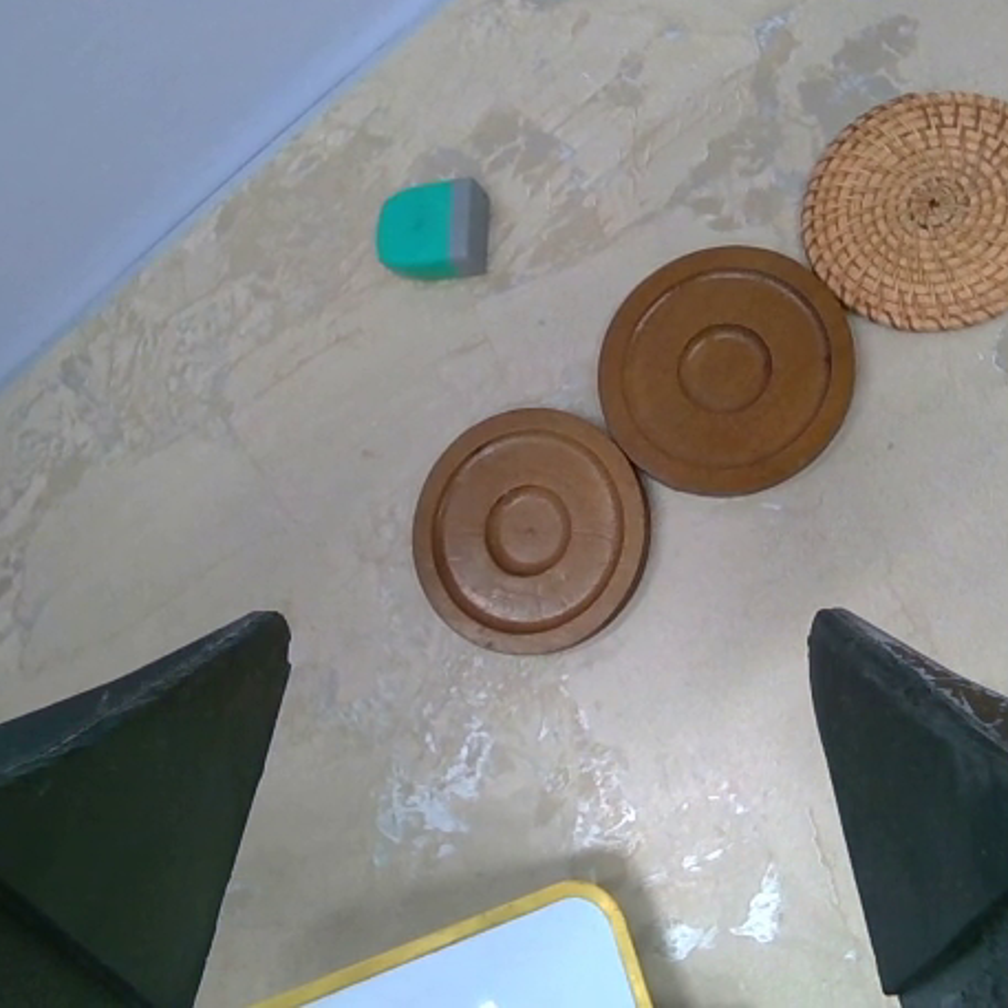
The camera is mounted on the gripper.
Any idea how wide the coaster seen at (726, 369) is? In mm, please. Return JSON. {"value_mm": 107}
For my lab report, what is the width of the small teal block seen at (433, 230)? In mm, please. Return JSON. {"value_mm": 53}
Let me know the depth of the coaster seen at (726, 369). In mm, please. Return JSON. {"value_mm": 369}
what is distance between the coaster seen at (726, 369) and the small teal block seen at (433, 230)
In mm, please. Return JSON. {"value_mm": 157}
